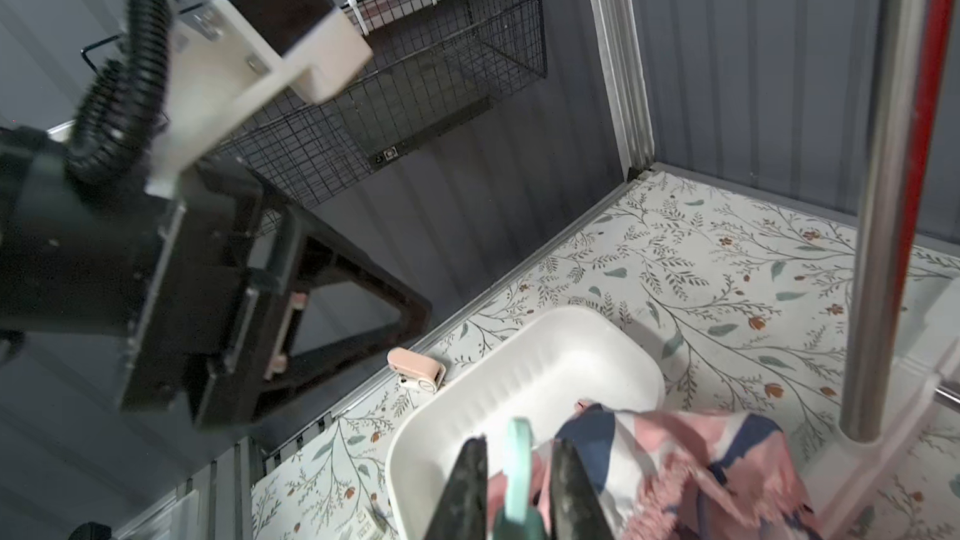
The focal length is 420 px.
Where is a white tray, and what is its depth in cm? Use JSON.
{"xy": [570, 359], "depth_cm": 46.6}
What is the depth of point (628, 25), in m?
0.661
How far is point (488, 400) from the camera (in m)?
0.437
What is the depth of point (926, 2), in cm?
15.0
